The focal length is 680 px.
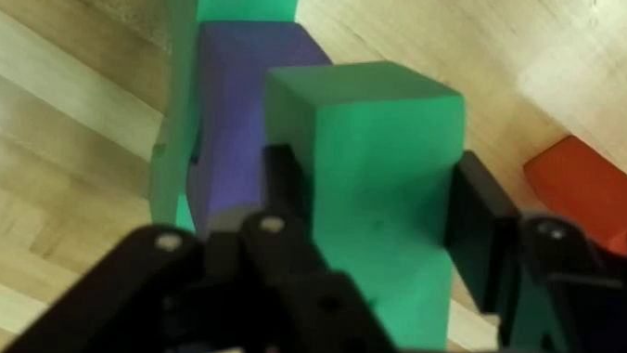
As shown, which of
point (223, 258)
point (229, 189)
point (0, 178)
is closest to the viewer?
point (223, 258)

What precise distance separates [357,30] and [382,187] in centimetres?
20.3

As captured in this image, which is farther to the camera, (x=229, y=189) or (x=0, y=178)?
(x=0, y=178)

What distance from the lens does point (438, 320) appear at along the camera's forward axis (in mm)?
174

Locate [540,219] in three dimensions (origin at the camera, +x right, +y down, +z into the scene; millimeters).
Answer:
(43, 8, 135)

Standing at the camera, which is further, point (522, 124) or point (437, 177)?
point (522, 124)

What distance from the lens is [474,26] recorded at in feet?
1.19

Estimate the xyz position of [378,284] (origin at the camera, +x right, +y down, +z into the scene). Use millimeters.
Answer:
(15, 25, 164)

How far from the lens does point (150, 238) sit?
116mm

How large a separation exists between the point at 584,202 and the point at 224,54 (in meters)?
0.26

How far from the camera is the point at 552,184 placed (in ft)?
1.36

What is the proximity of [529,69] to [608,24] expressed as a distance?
50mm

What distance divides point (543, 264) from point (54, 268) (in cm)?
30.8

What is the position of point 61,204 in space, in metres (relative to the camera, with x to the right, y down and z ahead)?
(-0.131, 0.015, 0.347)

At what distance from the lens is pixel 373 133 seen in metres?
0.15

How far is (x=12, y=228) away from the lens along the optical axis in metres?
0.35

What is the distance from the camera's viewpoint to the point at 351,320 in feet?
0.31

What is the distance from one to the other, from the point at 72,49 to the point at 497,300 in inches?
9.18

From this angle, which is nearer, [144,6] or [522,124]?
[144,6]

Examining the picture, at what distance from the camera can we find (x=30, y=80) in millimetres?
304

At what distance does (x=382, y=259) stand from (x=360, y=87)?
4.0 centimetres

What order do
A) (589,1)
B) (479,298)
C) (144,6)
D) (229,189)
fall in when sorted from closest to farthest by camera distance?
(479,298) → (229,189) → (144,6) → (589,1)

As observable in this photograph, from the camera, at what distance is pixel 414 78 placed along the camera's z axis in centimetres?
16.8
